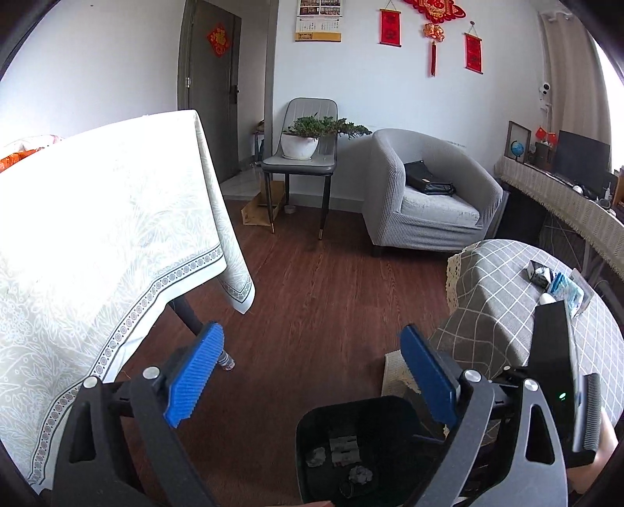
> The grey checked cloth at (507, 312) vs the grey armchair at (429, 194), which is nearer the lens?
grey checked cloth
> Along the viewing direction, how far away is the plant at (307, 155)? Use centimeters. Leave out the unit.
132.4
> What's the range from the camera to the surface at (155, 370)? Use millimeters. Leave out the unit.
71
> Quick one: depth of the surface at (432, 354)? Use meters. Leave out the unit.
0.083
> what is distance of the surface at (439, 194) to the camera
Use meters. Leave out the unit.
1.163
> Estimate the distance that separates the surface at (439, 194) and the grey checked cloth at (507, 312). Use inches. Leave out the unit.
44.1
